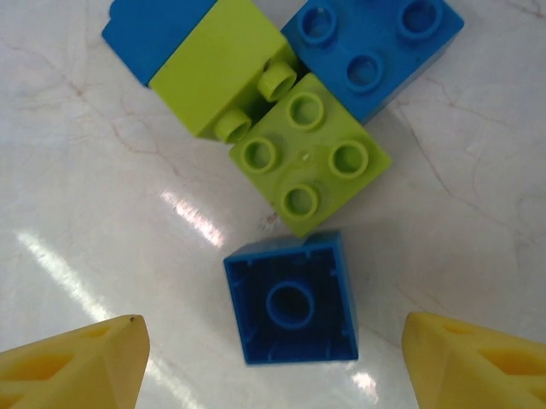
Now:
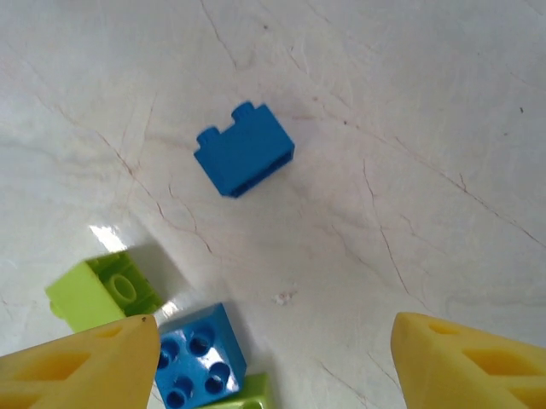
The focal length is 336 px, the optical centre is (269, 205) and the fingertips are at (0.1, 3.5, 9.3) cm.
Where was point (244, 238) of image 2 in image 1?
[217, 150]
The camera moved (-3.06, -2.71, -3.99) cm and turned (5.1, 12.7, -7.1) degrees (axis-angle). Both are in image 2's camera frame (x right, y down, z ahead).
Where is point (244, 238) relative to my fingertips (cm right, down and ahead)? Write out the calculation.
Match in image 1: (217, 150)
Lens distortion: small
With the camera's turn undone = (217, 150) rotated by (-5.1, -12.7, 7.1) degrees = (144, 167)
Parallax in x = 144 - 244 = -100 px
Pixels from centre = 144 - 269 = -125 px
Depth = (focal length × move right - pixels from centre × move ahead) / parallax = (336 × (-3.06) - (-125) × (-3.99)) / (-100) = (-1028.16 - 498.75) / (-100) = -1526.91 / (-100) = 15.3 cm
Right of the camera = (x - centre x) × depth / focal length = (244 - 269) × 15.3 / 336 = -1.1 cm
Down from the camera = (y - centre y) × depth / focal length = (238 - 205) × 15.3 / 336 = 1.5 cm
Offset = (right, down, depth) - fingertips = (-1.1, 1.5, 15.3) - (0.1, 3.5, 9.3) = (-1.2, -2.0, 6.0) cm
Would closing now pinch that exact spot? no
